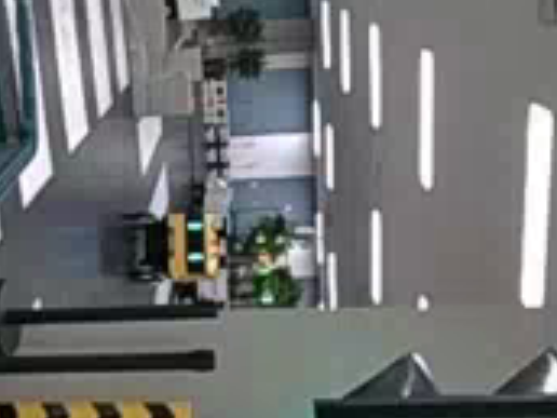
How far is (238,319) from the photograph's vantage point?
322.0 cm

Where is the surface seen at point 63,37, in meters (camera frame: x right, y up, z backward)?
(-1.255, 1.005, -3.914)

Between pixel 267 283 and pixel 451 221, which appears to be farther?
pixel 267 283

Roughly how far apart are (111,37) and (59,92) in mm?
1813

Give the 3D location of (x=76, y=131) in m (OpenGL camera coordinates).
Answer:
(-1.236, 0.472, -4.150)

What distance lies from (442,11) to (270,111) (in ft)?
19.792

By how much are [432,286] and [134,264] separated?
2.698 meters

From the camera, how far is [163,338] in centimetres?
308.1

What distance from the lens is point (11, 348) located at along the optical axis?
283.9cm

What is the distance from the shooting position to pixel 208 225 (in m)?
5.963

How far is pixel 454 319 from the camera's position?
3207 millimetres

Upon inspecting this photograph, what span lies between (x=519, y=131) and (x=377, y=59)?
13.478ft

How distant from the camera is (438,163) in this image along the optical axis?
6.392 metres

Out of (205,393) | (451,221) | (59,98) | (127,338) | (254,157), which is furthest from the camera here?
(254,157)

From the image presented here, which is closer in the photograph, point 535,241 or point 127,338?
point 127,338

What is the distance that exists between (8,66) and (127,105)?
587.8 centimetres

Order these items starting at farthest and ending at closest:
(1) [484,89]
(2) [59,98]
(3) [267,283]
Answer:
1. (3) [267,283]
2. (1) [484,89]
3. (2) [59,98]

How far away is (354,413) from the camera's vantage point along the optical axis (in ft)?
5.838

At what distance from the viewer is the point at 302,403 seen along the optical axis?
2611 mm

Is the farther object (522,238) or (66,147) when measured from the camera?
(522,238)

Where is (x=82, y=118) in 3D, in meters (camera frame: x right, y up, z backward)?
(-1.256, 0.579, -4.358)

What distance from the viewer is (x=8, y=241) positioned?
2.907 m

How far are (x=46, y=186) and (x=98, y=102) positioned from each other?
1.492m
